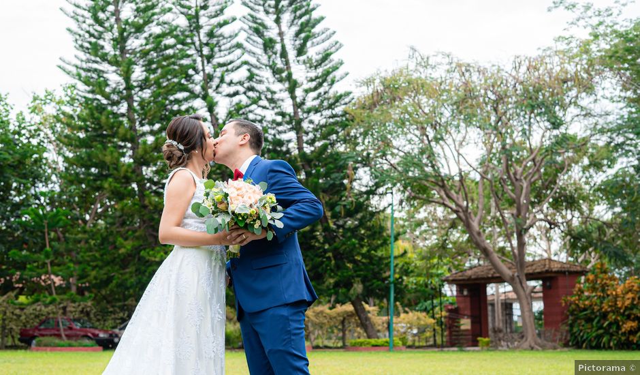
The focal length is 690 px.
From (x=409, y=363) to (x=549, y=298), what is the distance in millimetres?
11017

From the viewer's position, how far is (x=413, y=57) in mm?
19594

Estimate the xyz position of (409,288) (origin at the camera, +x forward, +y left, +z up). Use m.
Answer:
(22.83, -2.95, -3.33)

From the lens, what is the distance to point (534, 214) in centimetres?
1972

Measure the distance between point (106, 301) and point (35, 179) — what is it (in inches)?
198

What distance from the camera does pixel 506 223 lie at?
1989 cm

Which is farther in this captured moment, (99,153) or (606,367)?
(99,153)

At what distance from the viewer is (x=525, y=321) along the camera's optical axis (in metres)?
19.8

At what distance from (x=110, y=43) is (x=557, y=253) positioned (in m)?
21.0

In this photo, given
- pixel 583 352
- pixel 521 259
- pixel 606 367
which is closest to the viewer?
pixel 606 367

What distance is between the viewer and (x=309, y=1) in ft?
73.2

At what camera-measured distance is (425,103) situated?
19.3 m

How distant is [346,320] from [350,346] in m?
3.21

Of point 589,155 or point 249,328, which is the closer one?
point 249,328

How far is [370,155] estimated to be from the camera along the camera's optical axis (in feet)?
67.0

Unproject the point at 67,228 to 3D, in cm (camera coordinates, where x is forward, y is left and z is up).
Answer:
(2300, 837, -137)

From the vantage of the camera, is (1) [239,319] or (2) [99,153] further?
(2) [99,153]

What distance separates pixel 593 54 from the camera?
18859mm

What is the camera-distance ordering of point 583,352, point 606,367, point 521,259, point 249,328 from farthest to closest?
point 521,259
point 583,352
point 606,367
point 249,328

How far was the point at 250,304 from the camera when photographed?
124 inches

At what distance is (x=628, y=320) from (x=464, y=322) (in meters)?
12.6

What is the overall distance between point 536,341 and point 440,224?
672 centimetres

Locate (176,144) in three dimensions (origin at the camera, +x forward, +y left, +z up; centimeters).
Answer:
(365, 75, 23)
